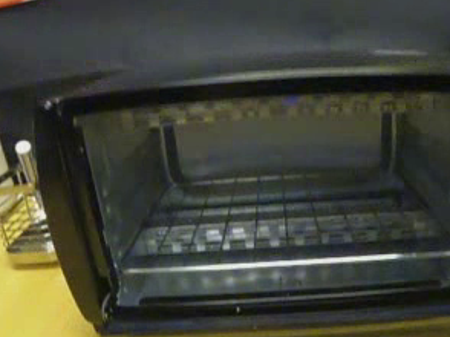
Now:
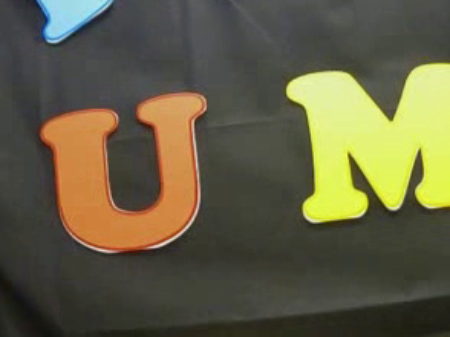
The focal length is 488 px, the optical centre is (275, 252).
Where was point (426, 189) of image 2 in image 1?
out of view
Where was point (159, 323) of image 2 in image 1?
[31, 79]
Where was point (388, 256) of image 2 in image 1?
[304, 5]
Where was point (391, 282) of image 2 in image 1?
[303, 41]
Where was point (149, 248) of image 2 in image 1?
[26, 1]
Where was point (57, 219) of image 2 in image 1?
out of view
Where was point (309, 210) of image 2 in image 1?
out of view
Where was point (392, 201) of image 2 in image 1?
out of view
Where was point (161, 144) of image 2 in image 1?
out of view
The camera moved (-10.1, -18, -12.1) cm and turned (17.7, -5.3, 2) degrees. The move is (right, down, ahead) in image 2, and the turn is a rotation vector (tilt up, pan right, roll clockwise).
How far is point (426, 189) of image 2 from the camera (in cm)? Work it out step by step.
Same point in image 1: out of view, so can't triangulate
Depth ≈ 77.1 cm
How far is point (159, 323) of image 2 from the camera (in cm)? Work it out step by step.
Same point in image 1: (31, 79)
Lens distortion: too large to triangulate
Depth ≈ 79.0 cm
